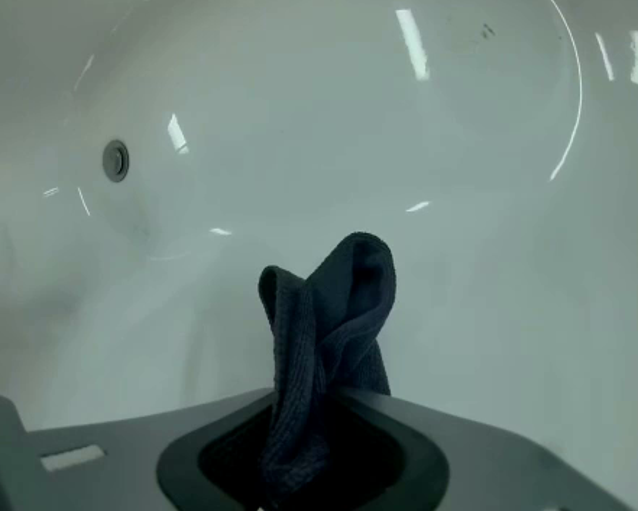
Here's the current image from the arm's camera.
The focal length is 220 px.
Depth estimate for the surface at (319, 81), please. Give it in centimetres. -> around 20.2 centimetres
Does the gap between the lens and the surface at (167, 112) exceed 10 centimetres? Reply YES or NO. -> YES
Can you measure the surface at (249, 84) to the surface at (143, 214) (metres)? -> around 0.254 metres
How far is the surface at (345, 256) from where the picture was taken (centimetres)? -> around 11.9 centimetres
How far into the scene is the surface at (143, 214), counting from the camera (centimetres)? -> around 29.7 centimetres
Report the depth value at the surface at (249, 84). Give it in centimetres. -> around 21.4 centimetres
